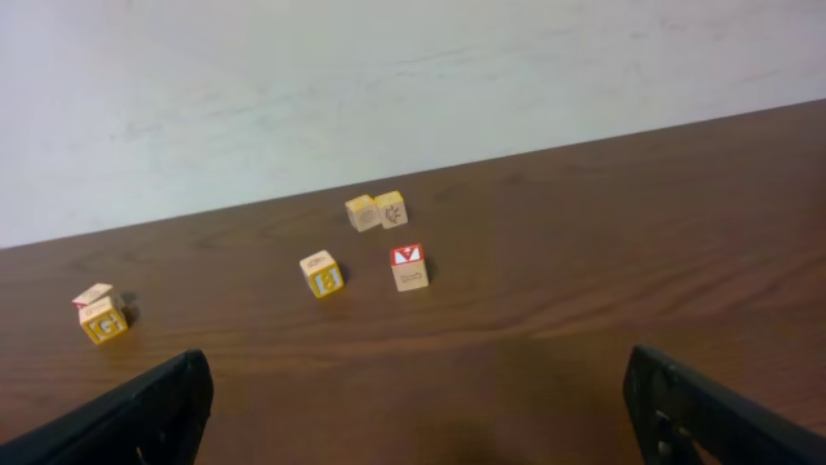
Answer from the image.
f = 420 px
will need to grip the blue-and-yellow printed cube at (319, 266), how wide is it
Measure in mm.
~31 mm
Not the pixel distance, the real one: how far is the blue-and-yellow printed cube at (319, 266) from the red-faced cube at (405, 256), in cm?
~8 cm
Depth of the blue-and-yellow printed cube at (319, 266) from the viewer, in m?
~0.40 m
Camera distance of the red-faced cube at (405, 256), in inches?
~15 in
